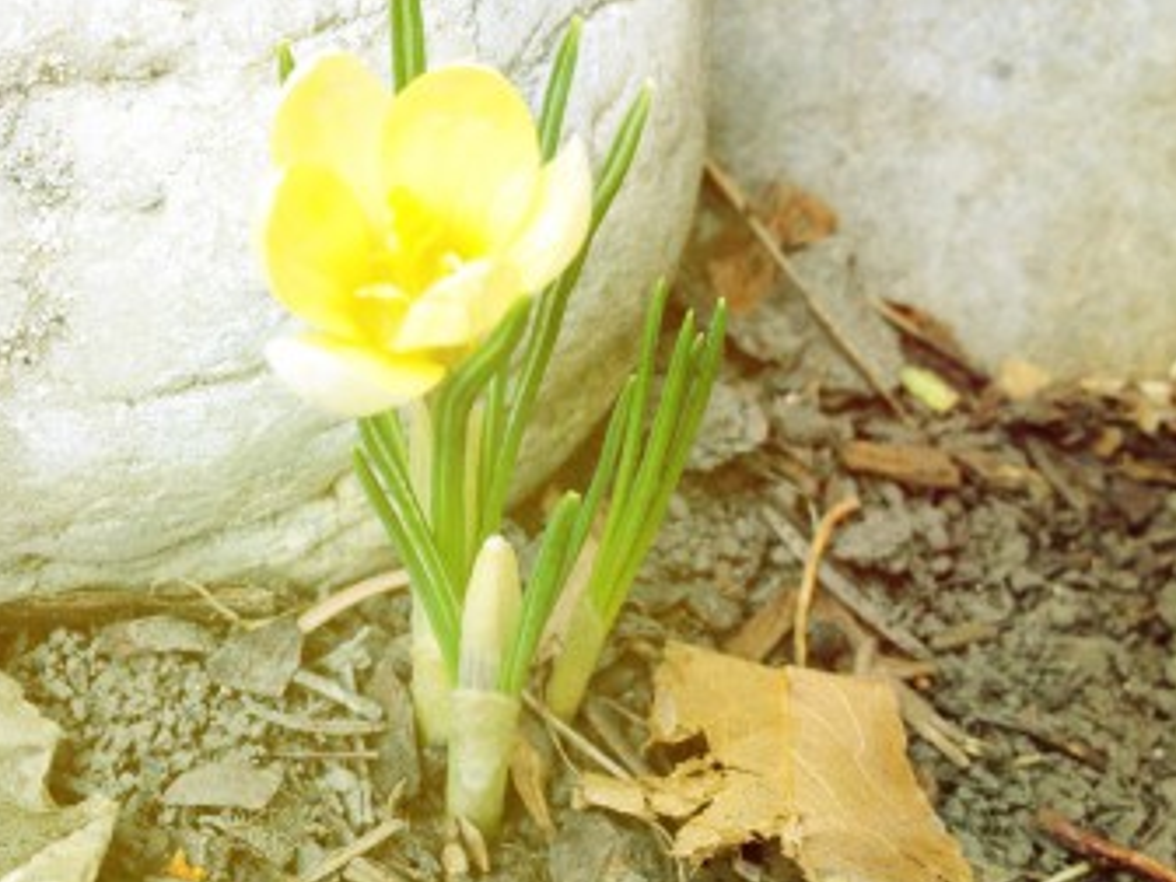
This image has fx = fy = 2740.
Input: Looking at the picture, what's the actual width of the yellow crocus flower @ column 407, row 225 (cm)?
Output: ~4 cm
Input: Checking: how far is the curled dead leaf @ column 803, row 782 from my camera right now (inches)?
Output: ~14 in
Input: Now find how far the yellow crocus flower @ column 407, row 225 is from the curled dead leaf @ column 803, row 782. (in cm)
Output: ~10 cm
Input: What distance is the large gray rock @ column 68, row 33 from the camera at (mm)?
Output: ~341 mm
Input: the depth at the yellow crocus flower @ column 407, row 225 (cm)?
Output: ~31 cm
